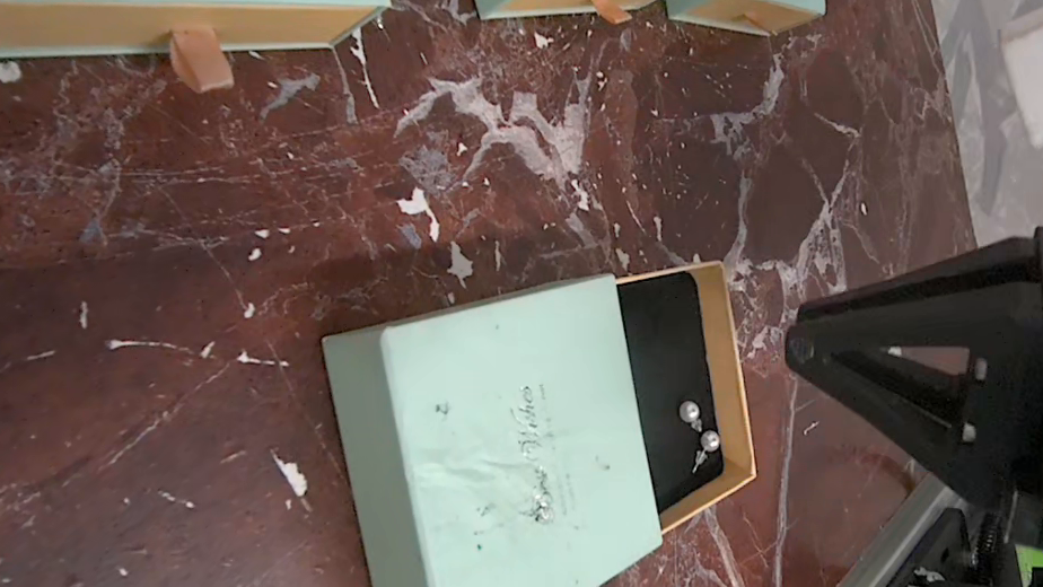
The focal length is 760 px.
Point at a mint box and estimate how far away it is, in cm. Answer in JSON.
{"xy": [487, 414], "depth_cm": 21.7}
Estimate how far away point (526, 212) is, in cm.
28.5
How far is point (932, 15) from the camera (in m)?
0.625
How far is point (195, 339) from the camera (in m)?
0.196
